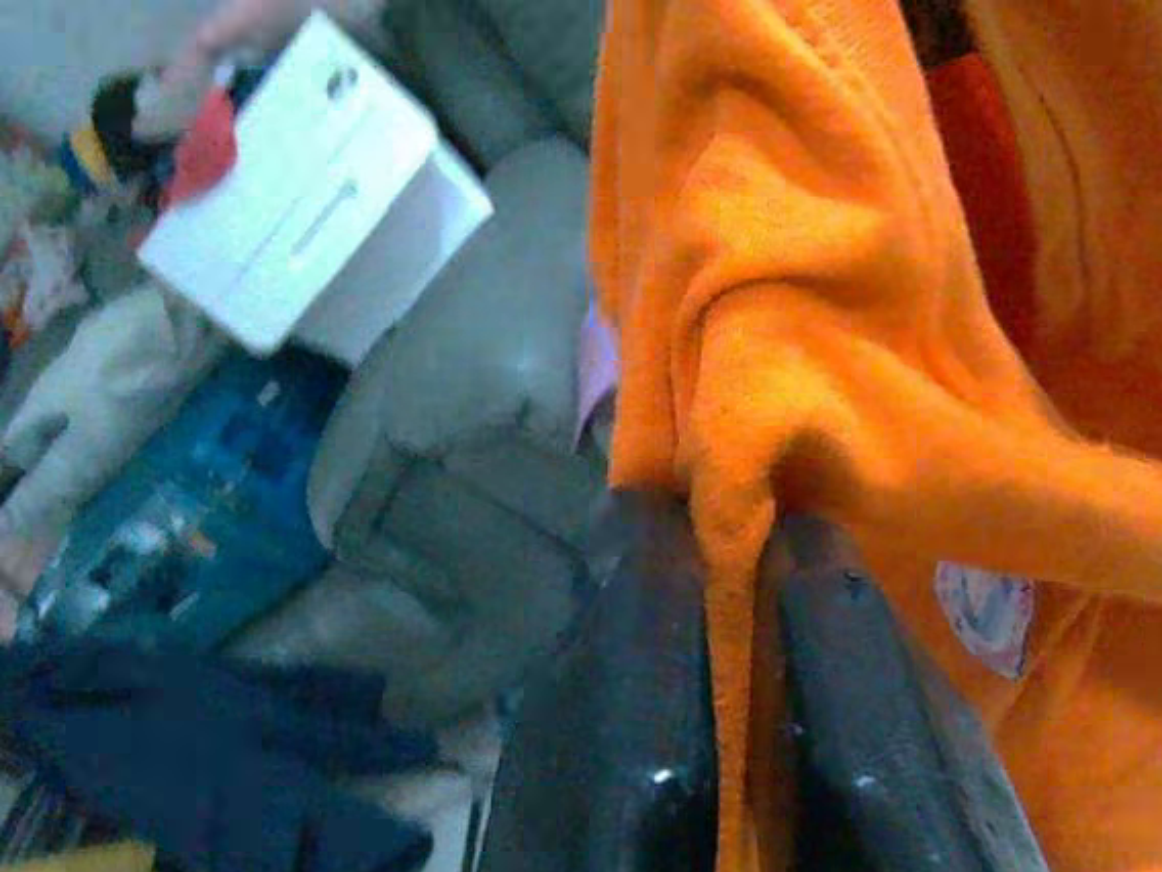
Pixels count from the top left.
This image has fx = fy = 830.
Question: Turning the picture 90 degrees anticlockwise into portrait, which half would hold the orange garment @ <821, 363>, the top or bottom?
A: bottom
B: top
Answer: B: top

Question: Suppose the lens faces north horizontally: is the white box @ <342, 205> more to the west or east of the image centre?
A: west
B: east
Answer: A: west

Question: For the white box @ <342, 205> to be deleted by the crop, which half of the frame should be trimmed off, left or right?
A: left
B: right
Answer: A: left

